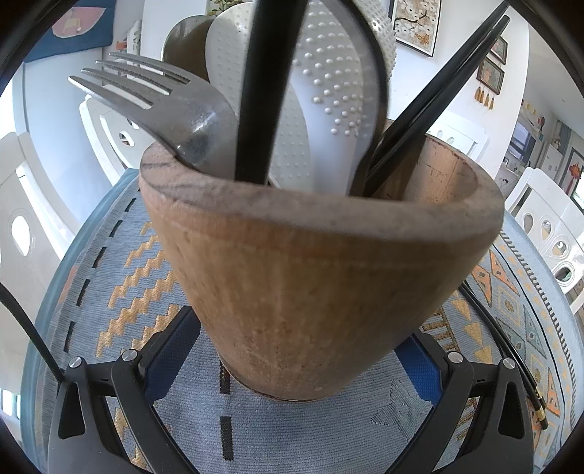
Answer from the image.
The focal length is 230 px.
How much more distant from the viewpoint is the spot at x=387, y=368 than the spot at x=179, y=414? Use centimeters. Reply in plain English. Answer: Depth-wise, the spot at x=387, y=368 exceeds the spot at x=179, y=414 by 3.3 centimeters.
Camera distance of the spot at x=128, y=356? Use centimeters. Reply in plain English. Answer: In camera coordinates, the spot at x=128, y=356 has a depth of 6.3 centimeters.
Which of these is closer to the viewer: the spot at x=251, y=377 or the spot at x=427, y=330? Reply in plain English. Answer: From the camera's viewpoint, the closer of the spot at x=251, y=377 and the spot at x=427, y=330 is the spot at x=251, y=377.
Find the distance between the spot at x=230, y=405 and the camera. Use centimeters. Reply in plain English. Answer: The spot at x=230, y=405 has a depth from the camera of 9.7 centimeters.
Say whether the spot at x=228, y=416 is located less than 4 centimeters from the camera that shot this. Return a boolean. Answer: False
